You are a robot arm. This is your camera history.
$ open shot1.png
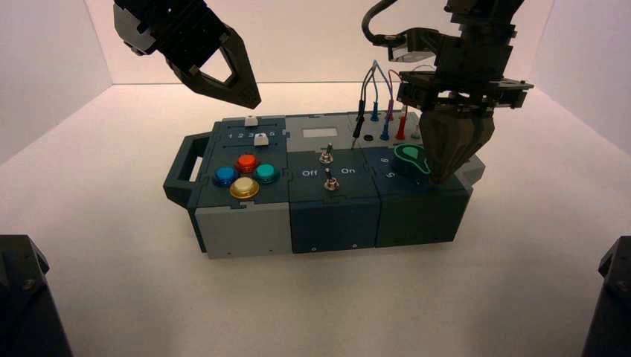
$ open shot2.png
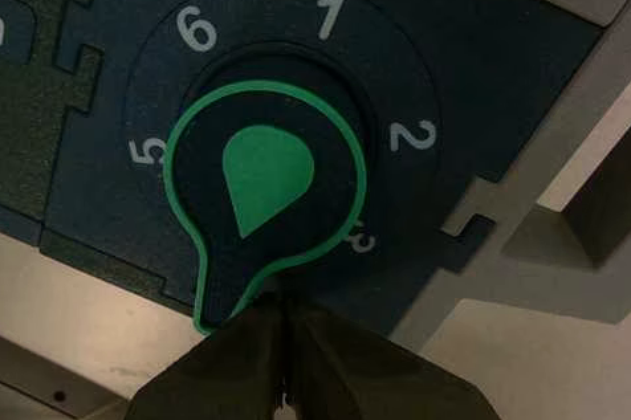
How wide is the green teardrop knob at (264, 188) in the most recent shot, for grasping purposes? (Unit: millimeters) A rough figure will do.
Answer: Around 40 mm.
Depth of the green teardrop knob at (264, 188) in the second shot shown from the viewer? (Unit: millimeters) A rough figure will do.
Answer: Around 115 mm.
